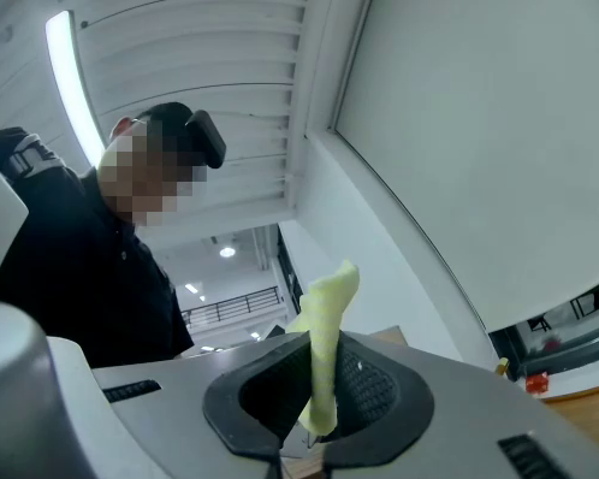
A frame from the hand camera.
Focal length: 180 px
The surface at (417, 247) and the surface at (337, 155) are 81.1 cm apart.
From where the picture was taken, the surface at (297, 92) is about 125.9 cm away.
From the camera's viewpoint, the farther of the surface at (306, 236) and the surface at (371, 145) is the surface at (306, 236).
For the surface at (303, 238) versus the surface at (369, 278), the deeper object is the surface at (303, 238).
